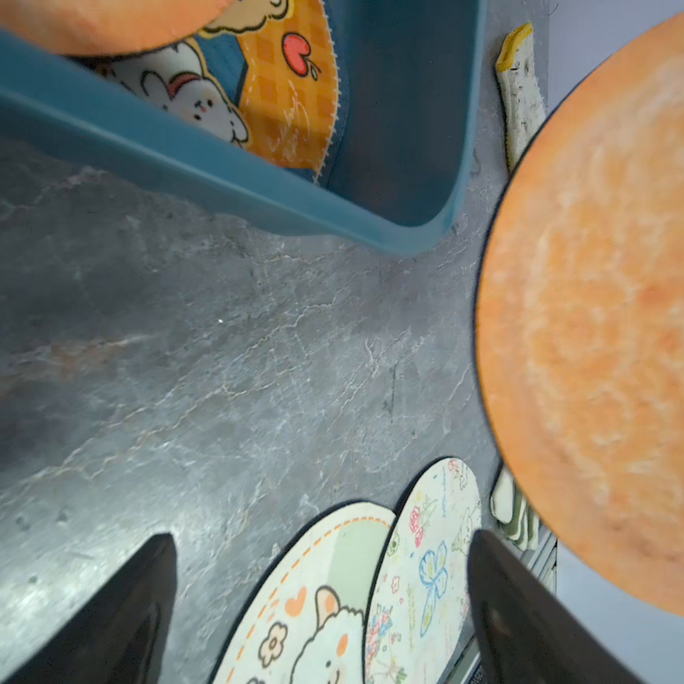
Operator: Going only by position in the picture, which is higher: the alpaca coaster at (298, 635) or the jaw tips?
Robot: The jaw tips
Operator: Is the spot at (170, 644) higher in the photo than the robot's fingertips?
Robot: No
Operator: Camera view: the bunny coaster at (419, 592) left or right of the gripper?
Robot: right
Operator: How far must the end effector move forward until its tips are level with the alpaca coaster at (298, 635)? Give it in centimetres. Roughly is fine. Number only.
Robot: 4
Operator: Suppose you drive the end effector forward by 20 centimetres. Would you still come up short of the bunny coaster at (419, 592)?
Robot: No
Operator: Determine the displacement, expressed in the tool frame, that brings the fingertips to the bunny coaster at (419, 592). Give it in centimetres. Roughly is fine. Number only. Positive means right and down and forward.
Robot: 8, 19, 10
